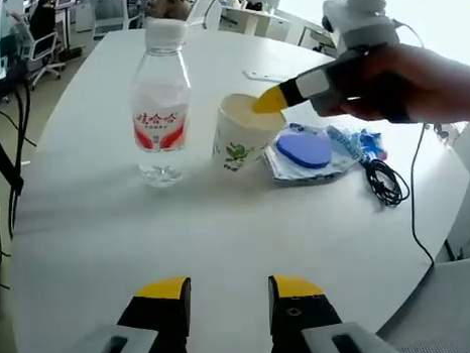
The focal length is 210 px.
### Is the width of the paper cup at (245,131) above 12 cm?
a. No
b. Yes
a

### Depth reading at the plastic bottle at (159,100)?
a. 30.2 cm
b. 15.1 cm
b

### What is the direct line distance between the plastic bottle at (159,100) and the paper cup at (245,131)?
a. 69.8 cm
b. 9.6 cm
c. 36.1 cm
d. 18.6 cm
b

